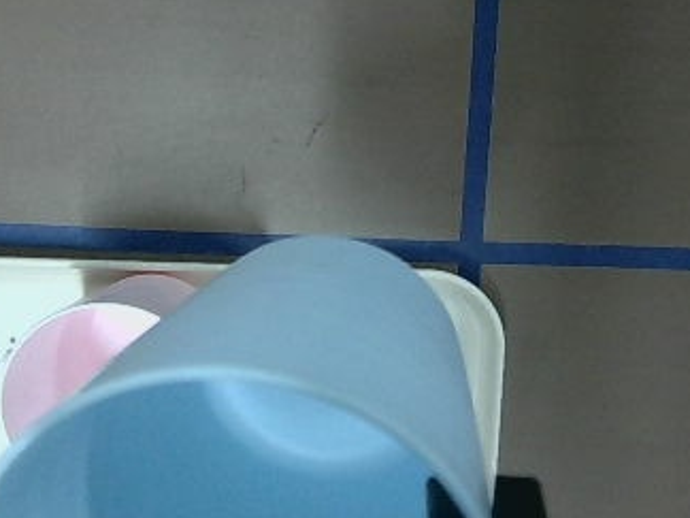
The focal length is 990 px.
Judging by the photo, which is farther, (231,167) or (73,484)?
(231,167)

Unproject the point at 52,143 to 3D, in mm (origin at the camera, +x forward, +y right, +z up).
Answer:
(440, -128, 51)

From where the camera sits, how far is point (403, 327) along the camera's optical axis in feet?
0.537

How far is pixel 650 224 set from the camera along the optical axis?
0.451 metres

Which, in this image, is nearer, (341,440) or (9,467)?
(9,467)

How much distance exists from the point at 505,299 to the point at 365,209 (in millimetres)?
78

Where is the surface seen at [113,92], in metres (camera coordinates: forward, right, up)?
(0.435, -0.101, 0.073)

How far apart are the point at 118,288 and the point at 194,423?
0.235 m

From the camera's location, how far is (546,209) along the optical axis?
0.449m

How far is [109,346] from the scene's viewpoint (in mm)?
425

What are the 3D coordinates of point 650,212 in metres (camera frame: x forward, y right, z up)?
(0.449, 0.142, 0.021)

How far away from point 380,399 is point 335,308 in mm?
26

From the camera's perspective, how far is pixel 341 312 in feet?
0.512

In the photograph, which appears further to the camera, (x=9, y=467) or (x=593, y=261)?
(x=593, y=261)

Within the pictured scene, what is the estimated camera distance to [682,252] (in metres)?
0.453

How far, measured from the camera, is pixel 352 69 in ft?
1.420

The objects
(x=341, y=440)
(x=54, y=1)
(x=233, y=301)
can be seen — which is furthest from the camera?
(x=54, y=1)

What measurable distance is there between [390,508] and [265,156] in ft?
0.886

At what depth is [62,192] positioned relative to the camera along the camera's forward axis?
17.52 inches

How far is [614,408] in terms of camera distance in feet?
1.548

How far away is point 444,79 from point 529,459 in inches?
7.36

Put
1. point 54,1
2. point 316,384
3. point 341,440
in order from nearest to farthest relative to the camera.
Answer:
point 316,384
point 341,440
point 54,1
